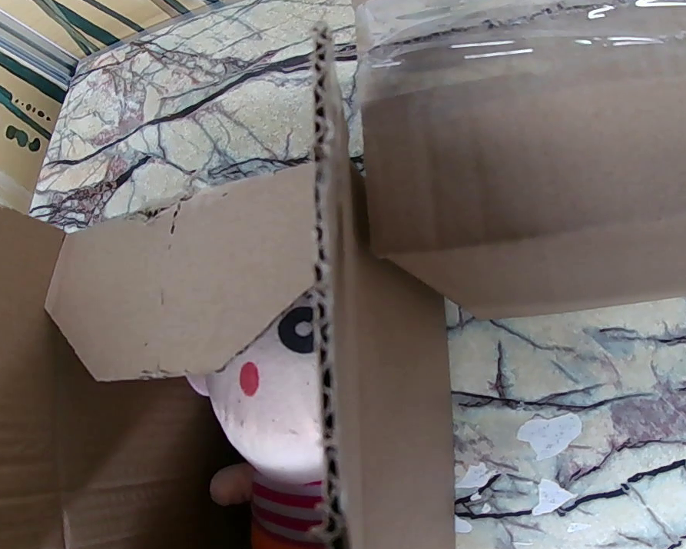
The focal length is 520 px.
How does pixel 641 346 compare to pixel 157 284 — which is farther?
pixel 641 346

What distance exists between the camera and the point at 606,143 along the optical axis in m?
0.125

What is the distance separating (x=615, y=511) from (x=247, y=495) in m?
0.203

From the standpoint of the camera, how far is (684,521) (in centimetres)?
20.9

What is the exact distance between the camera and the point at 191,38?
1.587 feet

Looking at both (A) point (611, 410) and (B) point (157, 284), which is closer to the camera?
(B) point (157, 284)

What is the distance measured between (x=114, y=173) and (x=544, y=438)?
0.452m

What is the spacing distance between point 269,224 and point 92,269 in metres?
0.079

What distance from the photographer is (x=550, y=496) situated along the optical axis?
249 millimetres

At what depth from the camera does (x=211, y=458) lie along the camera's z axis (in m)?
0.275

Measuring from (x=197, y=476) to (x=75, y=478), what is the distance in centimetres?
8.7

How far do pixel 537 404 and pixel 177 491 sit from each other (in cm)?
20.2

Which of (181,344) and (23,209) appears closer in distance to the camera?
(181,344)

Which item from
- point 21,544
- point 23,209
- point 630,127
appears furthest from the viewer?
point 23,209

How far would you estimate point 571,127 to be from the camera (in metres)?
0.129

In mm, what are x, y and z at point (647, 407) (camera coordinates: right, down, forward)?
(167, 72, 237)

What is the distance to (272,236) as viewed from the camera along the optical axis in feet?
0.505

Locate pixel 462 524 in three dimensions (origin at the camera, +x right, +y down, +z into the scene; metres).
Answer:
(0.069, 0.143, 0.265)

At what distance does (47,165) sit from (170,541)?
0.515 meters

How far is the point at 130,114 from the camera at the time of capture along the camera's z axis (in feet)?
1.621

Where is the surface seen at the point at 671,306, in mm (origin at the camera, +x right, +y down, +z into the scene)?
(184, 17, 244)

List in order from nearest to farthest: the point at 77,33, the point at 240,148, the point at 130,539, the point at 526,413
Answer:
the point at 130,539 → the point at 526,413 → the point at 240,148 → the point at 77,33

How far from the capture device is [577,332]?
266 millimetres
